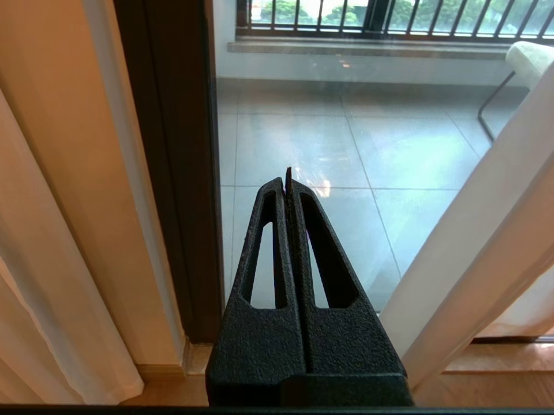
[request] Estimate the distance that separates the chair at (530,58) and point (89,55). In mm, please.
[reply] That's roughly 620 millimeters.
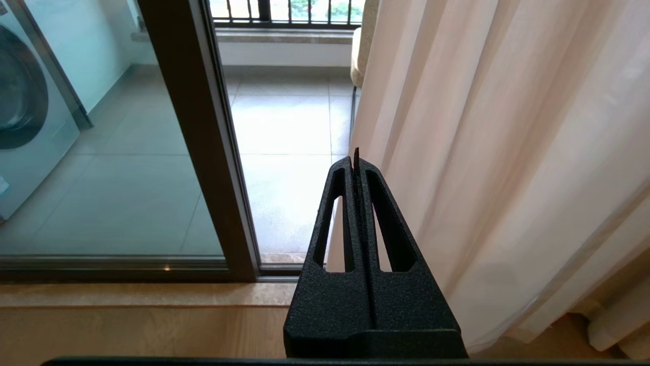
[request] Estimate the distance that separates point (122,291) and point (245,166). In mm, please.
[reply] That's roughly 734 millimeters.
